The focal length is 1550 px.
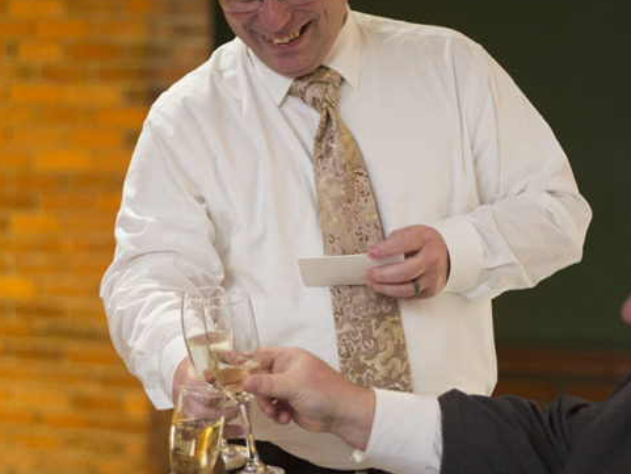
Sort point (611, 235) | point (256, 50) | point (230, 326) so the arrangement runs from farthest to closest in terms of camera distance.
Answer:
1. point (611, 235)
2. point (256, 50)
3. point (230, 326)

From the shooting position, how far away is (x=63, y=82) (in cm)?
581

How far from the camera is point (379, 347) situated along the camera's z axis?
2.76 meters

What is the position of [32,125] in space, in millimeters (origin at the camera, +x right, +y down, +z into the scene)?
(-1073, -423, 5863)

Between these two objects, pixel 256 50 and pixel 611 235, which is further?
pixel 611 235

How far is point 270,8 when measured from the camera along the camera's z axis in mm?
2675

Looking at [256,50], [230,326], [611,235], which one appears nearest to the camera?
[230,326]

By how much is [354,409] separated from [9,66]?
3868 millimetres

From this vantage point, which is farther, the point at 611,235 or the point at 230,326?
the point at 611,235

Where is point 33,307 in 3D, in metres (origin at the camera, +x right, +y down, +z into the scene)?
(-1.09, 0.27, 5.93)

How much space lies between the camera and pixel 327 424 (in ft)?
7.81

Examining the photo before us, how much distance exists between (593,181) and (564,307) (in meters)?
0.43

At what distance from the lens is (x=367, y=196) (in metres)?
2.81

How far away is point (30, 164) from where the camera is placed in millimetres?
5872

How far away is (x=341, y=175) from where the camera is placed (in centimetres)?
281

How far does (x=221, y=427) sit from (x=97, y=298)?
365 centimetres

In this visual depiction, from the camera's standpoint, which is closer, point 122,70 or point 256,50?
point 256,50

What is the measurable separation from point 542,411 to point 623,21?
309 cm

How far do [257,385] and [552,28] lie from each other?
3.22 metres

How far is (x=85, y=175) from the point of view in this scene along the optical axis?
5.78 metres

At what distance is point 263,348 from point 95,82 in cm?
348

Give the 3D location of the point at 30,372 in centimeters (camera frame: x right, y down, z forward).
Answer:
(-111, 52, 598)

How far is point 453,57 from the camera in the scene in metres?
2.95
